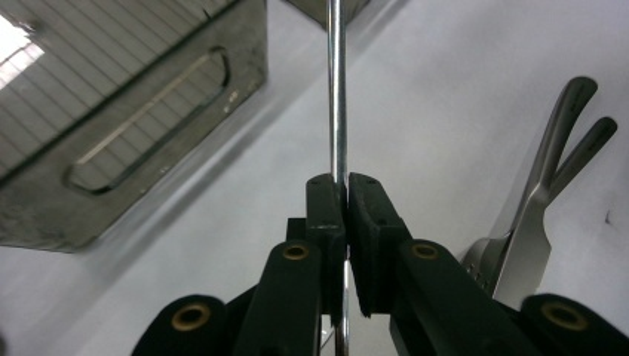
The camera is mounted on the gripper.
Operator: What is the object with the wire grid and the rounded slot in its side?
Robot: A metal rack or basket
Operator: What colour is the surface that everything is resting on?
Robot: The surface is white or pale grey.
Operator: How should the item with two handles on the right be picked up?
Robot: Gently, by its handles
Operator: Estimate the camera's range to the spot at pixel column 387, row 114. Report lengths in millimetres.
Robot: 210 mm
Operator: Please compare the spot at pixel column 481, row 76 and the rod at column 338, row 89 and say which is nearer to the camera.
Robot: The rod at column 338, row 89
